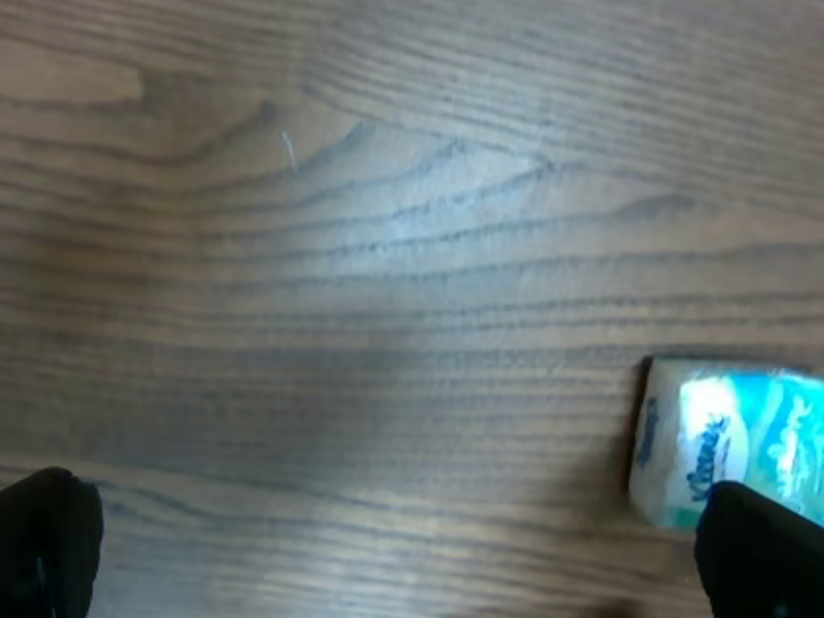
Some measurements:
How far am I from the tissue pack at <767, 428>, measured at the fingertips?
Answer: ~0.165 m
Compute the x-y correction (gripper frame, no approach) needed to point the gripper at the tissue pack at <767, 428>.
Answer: right by 0.122 m; down by 0.060 m
